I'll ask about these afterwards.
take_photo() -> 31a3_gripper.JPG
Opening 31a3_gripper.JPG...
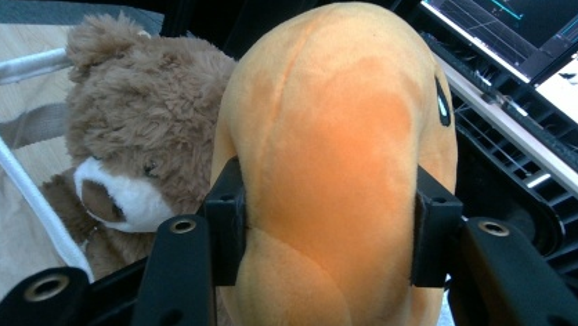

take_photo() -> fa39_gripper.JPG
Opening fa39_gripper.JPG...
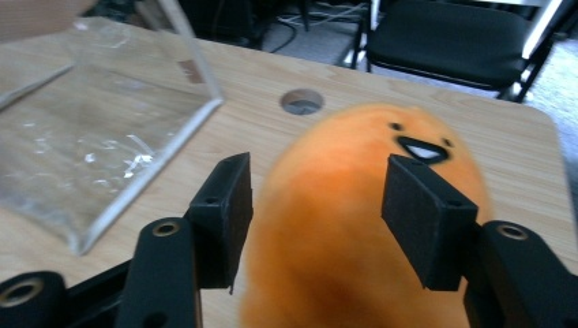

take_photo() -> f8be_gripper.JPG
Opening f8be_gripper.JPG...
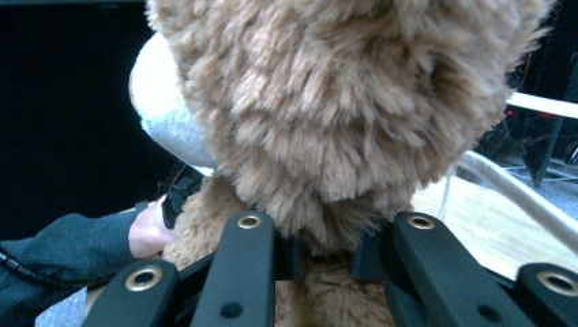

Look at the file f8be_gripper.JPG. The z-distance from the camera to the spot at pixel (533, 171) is 142.7 cm.
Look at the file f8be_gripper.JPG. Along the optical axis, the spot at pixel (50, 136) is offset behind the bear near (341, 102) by 88.7 cm.
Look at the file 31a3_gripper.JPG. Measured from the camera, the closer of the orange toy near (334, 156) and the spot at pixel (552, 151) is the orange toy near (334, 156).
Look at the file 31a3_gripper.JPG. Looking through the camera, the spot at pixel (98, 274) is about 22.0 cm away.
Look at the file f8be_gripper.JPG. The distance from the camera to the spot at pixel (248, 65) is 6.3 cm.
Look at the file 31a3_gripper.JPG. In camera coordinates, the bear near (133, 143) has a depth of 15.6 cm.
